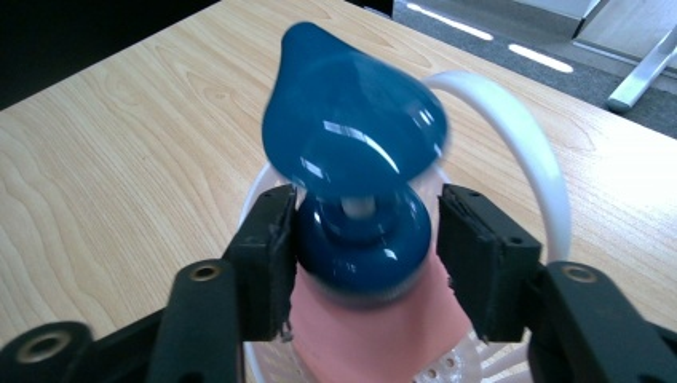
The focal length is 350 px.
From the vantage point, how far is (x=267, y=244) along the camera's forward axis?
0.072 m

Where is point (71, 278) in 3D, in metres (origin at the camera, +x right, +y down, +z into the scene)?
(-0.184, 0.060, 0.237)

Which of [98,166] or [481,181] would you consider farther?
[98,166]

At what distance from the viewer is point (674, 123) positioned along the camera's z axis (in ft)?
3.371

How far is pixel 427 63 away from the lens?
0.338m

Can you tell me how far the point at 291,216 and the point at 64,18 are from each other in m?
0.867

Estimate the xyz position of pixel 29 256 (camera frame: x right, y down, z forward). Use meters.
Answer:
(-0.224, 0.047, 0.250)

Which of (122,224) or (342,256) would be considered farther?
(122,224)

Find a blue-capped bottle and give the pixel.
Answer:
(358, 192)

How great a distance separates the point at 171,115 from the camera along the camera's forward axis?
32.6 cm

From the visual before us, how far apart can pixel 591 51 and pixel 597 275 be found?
5.089 ft

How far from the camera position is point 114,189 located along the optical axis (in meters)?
0.280

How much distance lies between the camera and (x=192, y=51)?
38.5 cm

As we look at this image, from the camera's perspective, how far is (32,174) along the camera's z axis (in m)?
0.297

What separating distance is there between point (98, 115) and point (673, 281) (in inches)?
18.38

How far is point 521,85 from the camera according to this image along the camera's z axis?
0.308 metres

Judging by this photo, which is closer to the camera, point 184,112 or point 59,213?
point 59,213

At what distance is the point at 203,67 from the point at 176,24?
0.108 meters
